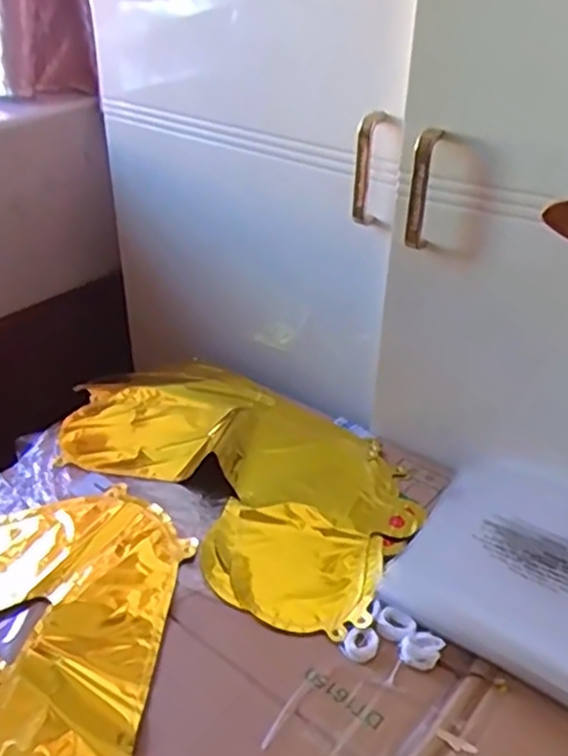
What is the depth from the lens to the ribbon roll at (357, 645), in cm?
55.1
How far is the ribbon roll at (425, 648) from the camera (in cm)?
54.2
